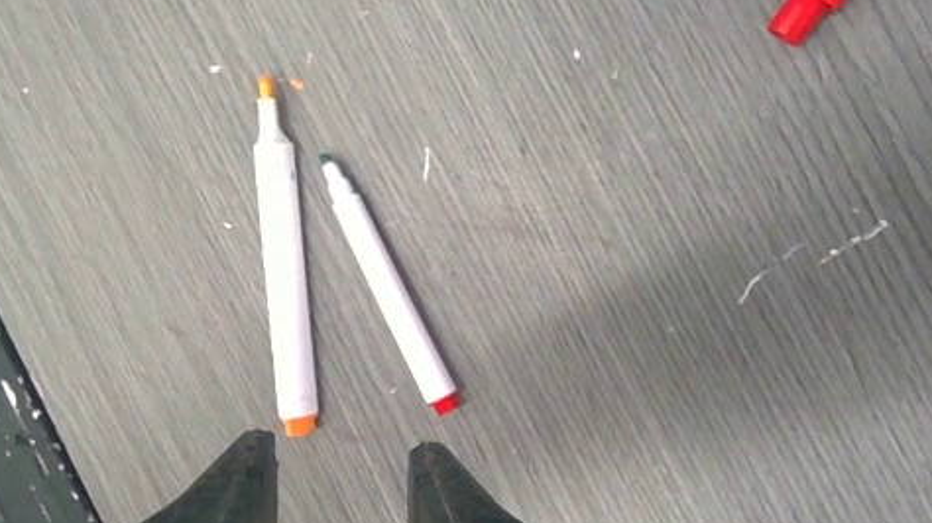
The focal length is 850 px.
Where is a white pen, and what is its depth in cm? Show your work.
Location: (398, 307)
Opposite edges: (322, 154), (448, 412)
Size in the image = √((448 − 322)² + (412 − 154)²) = 287 px
Real size ≈ 8.6 cm
Depth = focal length × real size / size in the image = 850 × 8.6 / 287 = 25.5 cm
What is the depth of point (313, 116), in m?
0.260
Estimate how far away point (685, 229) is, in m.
0.227
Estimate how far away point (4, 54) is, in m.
0.300
